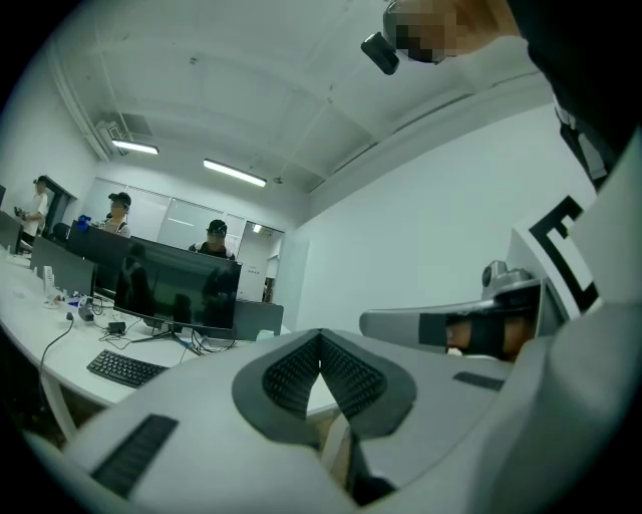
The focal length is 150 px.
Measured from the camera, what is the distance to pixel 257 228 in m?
3.21

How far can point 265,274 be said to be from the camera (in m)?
3.35

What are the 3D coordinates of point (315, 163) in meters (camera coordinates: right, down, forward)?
(-0.117, -1.856, 2.743)

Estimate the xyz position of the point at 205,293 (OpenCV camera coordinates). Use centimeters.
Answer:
(-55.3, 17.9, 60.7)

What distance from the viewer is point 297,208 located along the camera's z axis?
3.58 metres

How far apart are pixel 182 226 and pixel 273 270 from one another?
6.949ft

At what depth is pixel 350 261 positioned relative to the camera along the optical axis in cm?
173.1

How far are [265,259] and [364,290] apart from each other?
2.58 meters

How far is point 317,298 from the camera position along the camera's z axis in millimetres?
2106

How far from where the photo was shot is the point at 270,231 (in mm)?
3425

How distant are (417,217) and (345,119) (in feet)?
6.10

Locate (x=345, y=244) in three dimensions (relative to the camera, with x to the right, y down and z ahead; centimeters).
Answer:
(30.2, -14.5, 186.9)

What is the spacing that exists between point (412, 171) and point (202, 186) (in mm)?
3563

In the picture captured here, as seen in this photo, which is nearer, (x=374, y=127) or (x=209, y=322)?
(x=209, y=322)

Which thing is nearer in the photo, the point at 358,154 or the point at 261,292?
the point at 358,154

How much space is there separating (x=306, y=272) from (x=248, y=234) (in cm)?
167.4

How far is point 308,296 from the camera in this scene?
2.32 meters

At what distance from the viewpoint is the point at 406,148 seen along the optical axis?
154.6cm

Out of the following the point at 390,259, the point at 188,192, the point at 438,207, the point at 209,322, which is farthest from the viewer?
the point at 188,192

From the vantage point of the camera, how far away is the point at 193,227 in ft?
7.80

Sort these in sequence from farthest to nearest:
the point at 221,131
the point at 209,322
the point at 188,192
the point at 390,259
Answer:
the point at 188,192 → the point at 221,131 → the point at 390,259 → the point at 209,322

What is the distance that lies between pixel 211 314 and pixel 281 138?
9.422 feet

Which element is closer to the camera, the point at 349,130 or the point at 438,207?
the point at 438,207
